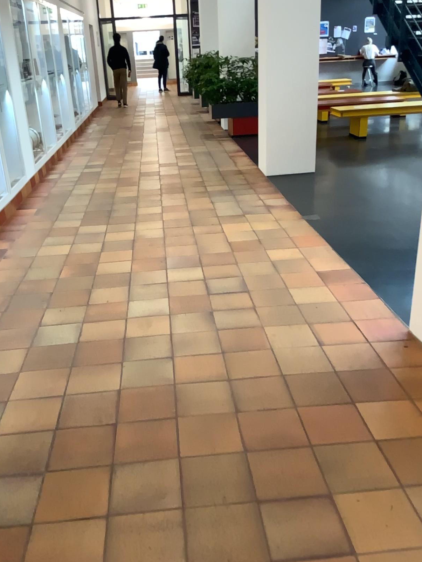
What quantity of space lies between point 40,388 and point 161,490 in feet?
2.96

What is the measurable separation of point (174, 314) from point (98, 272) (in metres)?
0.90

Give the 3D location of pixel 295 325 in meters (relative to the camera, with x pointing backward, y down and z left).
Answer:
(-3.06, 0.24, -0.46)

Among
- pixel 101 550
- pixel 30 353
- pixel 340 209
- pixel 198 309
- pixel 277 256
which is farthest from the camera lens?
pixel 340 209

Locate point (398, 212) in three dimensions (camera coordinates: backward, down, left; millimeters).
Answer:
(-4746, -582, -1580)

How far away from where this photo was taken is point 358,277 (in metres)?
3.60

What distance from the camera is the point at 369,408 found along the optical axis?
2.33m

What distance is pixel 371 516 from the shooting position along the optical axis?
181 centimetres

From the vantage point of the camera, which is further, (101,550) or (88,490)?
(88,490)

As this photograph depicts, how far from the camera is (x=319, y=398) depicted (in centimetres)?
242

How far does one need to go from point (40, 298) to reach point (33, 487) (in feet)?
5.59

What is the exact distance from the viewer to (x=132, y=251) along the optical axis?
421 cm

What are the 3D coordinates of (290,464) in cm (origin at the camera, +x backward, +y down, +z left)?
(-205, 67, -29)

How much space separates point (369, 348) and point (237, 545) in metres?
1.36

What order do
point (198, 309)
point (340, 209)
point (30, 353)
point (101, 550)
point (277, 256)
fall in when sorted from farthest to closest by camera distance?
point (340, 209) → point (277, 256) → point (198, 309) → point (30, 353) → point (101, 550)

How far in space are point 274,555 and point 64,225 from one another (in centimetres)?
375

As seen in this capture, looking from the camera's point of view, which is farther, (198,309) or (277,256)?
(277,256)

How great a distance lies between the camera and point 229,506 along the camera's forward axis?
188 cm

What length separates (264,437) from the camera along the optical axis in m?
2.19

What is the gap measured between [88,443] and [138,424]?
0.70 feet

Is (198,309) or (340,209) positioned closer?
(198,309)

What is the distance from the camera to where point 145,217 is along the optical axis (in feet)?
16.3

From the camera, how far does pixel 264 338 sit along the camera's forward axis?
294 cm
